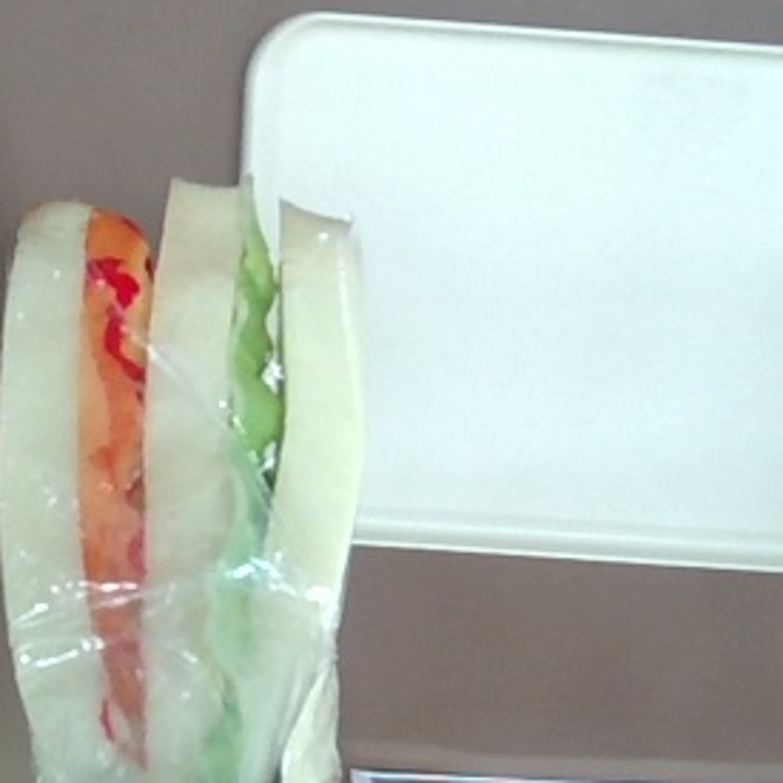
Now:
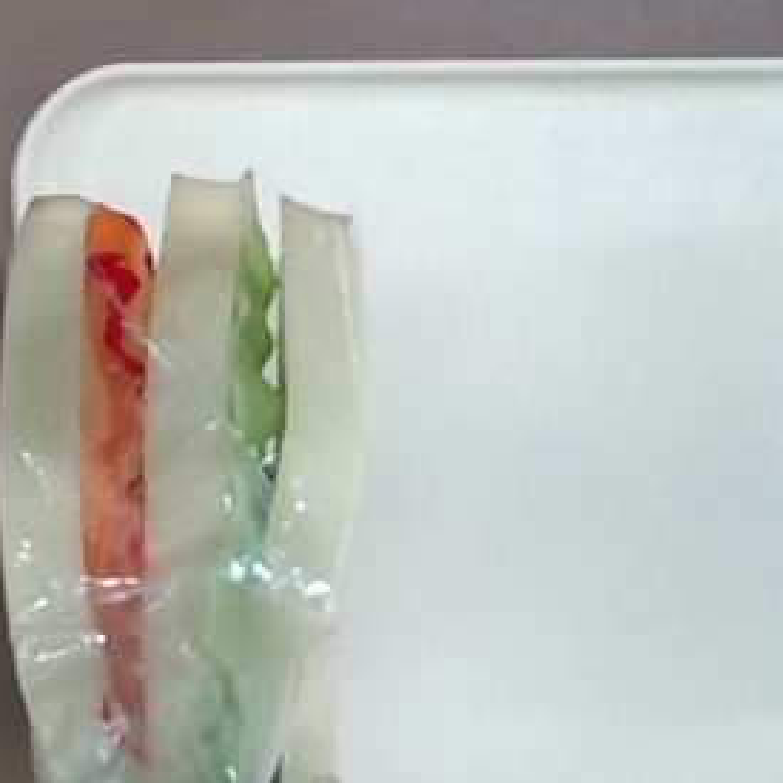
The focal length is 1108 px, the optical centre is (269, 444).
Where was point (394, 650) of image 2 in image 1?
[441, 390]
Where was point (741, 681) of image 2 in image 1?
[650, 421]
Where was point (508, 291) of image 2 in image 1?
[533, 167]
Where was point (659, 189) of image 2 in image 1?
[628, 111]
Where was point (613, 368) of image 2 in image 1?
[591, 219]
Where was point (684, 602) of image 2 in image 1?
[620, 368]
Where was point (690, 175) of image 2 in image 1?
[647, 104]
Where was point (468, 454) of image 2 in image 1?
[499, 267]
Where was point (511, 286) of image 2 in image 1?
[536, 164]
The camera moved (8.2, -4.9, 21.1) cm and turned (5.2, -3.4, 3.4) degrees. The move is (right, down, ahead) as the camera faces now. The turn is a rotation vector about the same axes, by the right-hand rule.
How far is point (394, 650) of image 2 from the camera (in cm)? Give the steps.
In image 1: (441, 390)
Lens distortion: small
Corrected for the turn = (441, 390) rotated by (-5.2, 3.4, -3.4) degrees = (508, 478)
Disparity in y = 478 - 650 = -172 px
Pixels from centre = 478 - 444 = 34 px
Depth = (focal length × move down - pixels from centre × move ahead) / disparity = (1108 × (-4.9) - 34 × 21.1) / (-172) = (-5429.2 - 717.4) / (-172) = -6146.6 / (-172) = 35.7 cm
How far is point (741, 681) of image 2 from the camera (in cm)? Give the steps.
In image 1: (650, 421)
Lens distortion: small
Corrected for the turn = (650, 421) rotated by (-5.2, 3.4, -3.4) degrees = (727, 497)
Disparity in y = 497 - 681 = -184 px
Pixels from centre = 497 - 444 = 53 px
Depth = (focal length × move down - pixels from centre × move ahead) / disparity = (1108 × (-4.9) - 53 × 21.1) / (-184) = (-5429.2 - 1118.3) / (-184) = -6547.5 / (-184) = 35.6 cm
